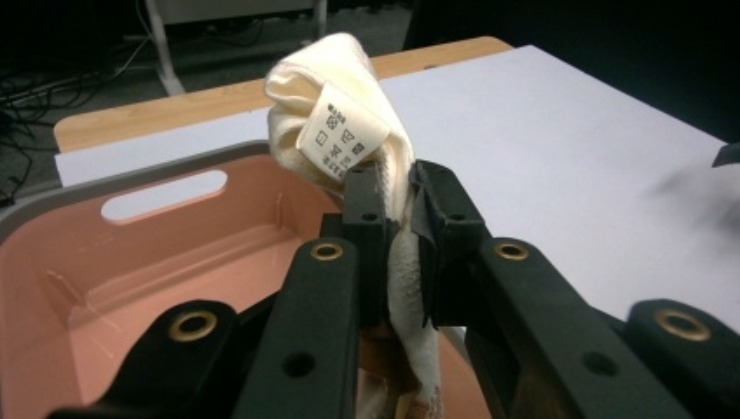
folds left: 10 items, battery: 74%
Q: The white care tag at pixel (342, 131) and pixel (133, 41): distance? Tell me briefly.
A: My estimate is 231.9 centimeters.
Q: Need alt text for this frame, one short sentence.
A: A black gripper holds a cream cloth with a care tag beside a pink bin.
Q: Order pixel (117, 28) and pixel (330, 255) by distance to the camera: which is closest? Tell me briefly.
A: That would be pixel (330, 255).
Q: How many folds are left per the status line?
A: 10 items
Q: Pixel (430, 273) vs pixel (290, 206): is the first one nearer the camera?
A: yes
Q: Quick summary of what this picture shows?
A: A black two-jaw gripper is pinching a cream-colored cloth near a pink plastic bin with a gray rim, on a table covered by a white sheet.
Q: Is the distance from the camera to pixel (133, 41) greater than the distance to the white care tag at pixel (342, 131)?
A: yes
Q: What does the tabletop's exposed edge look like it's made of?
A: Light wood or wood laminate
